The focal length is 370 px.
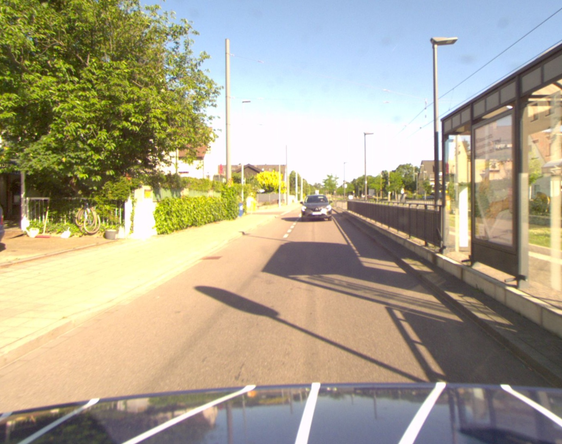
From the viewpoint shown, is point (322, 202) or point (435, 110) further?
point (322, 202)

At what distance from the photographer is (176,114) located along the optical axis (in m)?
10.4

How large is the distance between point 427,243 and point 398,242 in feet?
7.00

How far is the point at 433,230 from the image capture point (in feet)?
24.6

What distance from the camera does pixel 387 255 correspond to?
30.3 ft

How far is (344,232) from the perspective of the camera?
51.2 ft

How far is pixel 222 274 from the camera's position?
8.42m

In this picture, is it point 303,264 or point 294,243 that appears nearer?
point 303,264

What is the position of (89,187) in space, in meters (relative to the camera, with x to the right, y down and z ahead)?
(-5.73, -1.07, 11.85)

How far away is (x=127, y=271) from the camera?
8.50m

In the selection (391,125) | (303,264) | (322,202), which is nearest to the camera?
(303,264)

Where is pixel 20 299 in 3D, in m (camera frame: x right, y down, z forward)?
(-3.98, 1.17, 6.25)

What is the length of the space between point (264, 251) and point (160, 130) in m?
4.63

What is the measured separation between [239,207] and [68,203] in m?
11.3

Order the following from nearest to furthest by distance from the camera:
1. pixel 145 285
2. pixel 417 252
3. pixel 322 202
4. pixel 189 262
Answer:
1. pixel 145 285
2. pixel 417 252
3. pixel 189 262
4. pixel 322 202

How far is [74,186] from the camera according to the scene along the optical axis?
39.5 feet

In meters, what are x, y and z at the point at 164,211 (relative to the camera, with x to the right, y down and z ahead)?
(-4.04, -0.41, 13.57)

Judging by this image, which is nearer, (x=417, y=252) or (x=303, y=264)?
(x=417, y=252)

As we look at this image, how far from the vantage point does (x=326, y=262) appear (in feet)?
29.6

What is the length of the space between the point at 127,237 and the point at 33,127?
4078 millimetres

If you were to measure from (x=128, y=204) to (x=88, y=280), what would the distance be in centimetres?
494

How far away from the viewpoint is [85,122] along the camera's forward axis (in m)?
9.16

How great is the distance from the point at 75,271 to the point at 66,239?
15.4 ft
